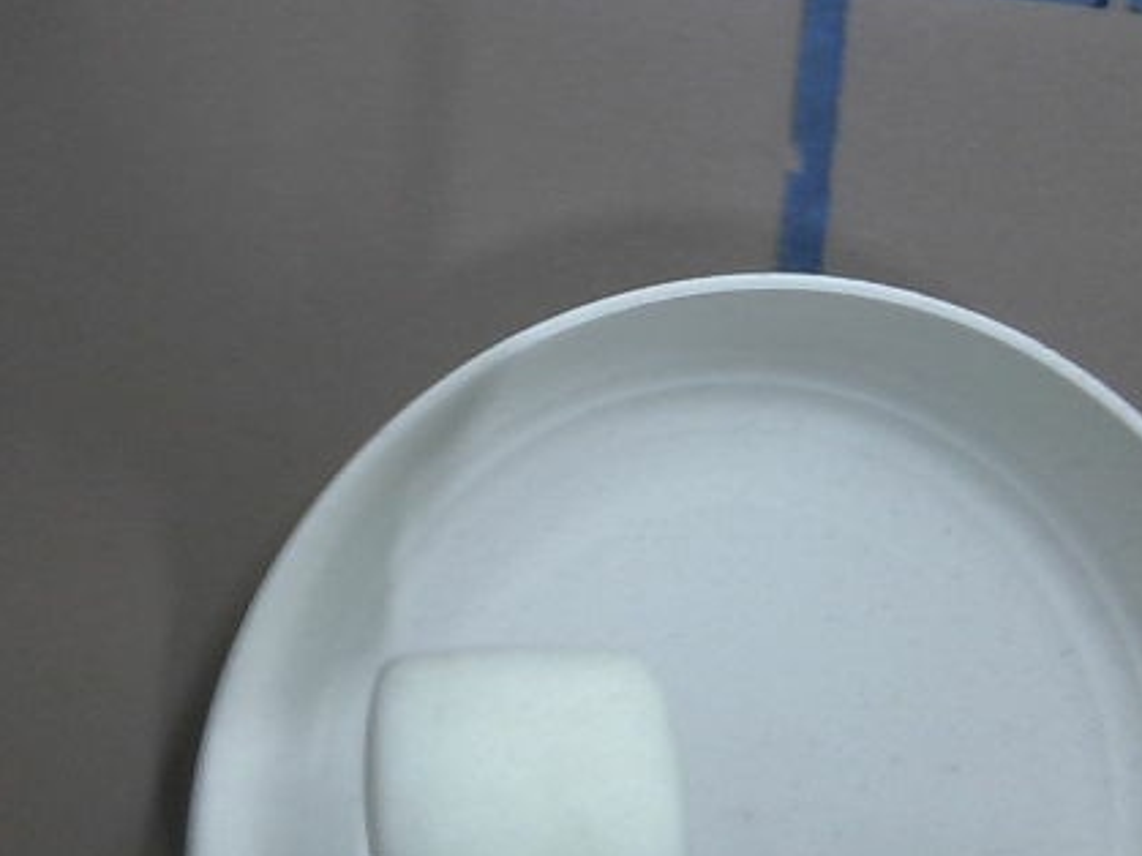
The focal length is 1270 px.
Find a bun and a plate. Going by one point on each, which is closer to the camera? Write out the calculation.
Bun: at (527, 775), depth ≈ 13.7 cm
Plate: at (917, 527), depth ≈ 23.9 cm
Comparison: 13.7 < 23.9
Answer: bun
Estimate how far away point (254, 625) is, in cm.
21.9
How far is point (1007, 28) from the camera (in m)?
0.26
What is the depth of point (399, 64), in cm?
25.1
